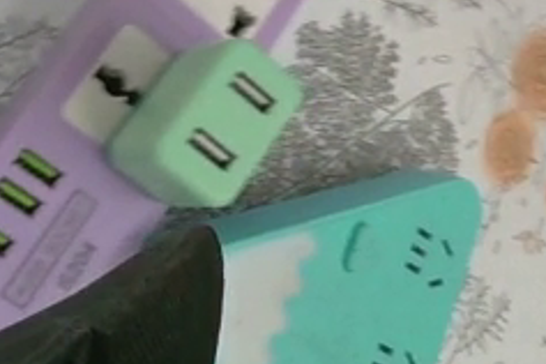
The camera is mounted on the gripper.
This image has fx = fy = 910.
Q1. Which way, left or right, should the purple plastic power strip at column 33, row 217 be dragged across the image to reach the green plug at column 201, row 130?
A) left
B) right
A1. B

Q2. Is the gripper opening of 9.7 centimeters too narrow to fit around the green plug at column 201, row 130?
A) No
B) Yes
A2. A

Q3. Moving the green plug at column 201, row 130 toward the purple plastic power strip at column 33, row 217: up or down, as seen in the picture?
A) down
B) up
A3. A

